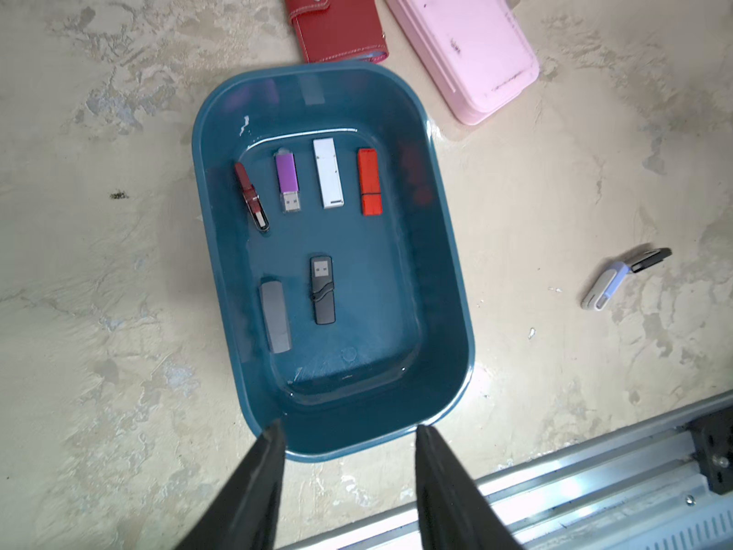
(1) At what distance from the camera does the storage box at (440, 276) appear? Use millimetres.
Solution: Roughly 244 millimetres from the viewpoint.
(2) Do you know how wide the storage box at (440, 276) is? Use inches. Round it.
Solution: About 6 inches across.
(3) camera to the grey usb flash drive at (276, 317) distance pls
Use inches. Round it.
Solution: Somewhere near 10 inches.
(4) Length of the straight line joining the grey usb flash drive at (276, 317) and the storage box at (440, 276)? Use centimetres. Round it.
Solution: They're about 14 centimetres apart.
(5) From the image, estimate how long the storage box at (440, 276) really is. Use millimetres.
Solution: It's 244 millimetres long.
